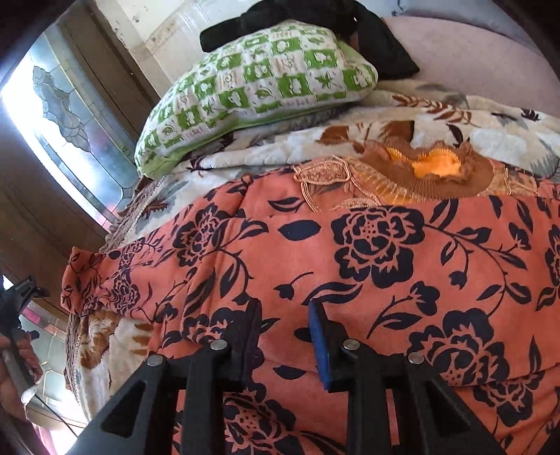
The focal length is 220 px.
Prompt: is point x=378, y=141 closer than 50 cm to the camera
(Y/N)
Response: Y.

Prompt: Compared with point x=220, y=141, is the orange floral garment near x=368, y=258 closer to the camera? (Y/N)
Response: Y.

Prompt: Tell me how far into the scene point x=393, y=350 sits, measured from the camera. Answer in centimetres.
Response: 10.0 cm.

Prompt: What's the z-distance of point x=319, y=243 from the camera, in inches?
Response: 6.0 in.

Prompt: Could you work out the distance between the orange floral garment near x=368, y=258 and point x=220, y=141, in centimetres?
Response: 36.4 cm.

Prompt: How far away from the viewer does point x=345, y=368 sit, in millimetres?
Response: 68 mm.

